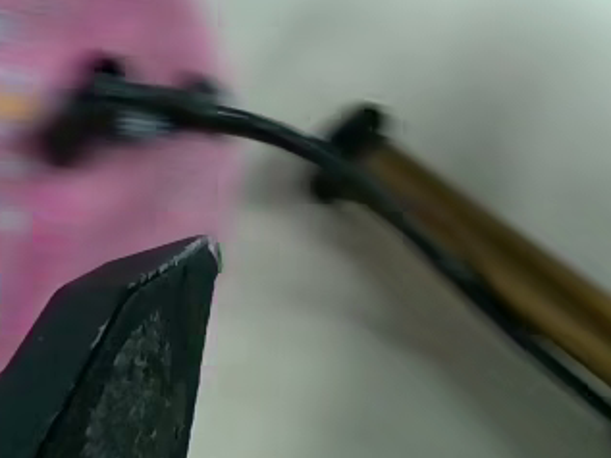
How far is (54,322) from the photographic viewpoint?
74 mm

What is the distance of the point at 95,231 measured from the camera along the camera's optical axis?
21.0 centimetres

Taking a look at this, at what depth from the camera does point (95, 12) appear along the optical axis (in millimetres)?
212

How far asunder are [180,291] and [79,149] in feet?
0.419

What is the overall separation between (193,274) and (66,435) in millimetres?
35

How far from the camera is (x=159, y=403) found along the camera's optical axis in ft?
0.275

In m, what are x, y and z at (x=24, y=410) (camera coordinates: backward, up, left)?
(-0.064, -0.014, 0.022)

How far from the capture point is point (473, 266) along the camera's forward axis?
0.270 m

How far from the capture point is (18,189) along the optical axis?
19.7 centimetres

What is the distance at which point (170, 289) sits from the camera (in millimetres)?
87

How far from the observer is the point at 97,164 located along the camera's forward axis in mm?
212

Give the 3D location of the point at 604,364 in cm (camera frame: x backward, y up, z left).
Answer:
(-24.9, -4.6, -10.1)

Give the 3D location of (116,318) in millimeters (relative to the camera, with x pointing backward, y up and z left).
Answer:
(-73, -8, 17)

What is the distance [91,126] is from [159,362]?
0.448 feet

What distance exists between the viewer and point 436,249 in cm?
27.4
